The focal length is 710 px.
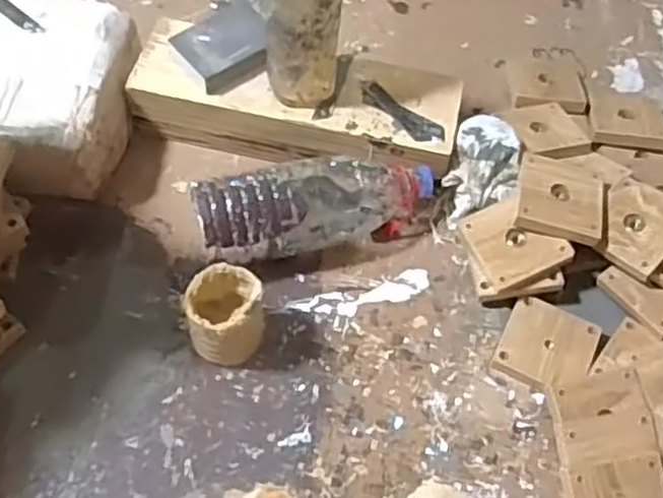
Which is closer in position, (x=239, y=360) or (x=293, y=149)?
(x=239, y=360)

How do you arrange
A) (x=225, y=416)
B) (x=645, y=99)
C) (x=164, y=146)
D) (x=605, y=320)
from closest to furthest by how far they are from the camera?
(x=225, y=416) → (x=605, y=320) → (x=164, y=146) → (x=645, y=99)

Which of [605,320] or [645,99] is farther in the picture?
[645,99]

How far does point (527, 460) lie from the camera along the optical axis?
24.40 inches

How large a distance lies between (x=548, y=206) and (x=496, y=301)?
10.5 cm

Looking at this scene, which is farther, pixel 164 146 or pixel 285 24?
pixel 164 146

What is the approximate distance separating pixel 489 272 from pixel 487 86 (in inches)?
11.39

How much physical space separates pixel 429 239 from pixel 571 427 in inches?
9.28

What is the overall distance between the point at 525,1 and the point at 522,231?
0.407m

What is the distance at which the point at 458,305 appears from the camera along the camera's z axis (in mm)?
705

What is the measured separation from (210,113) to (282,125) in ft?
0.255

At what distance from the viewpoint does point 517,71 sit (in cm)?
87.6

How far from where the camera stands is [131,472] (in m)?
0.585

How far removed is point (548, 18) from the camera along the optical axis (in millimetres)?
934

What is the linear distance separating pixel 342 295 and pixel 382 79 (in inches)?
9.31

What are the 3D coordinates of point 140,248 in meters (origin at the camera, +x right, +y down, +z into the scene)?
(-0.191, 0.000, 0.716)

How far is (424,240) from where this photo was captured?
743mm

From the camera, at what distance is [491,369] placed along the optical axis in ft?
2.195

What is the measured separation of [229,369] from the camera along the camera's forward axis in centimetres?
64.8

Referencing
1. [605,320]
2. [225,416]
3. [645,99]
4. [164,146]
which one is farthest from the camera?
[645,99]

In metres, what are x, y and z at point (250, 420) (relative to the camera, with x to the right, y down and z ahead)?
(-0.071, 0.149, 0.619)

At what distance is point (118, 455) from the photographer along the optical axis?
592 millimetres

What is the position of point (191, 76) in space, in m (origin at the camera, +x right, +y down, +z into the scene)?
(-0.143, -0.175, 0.726)
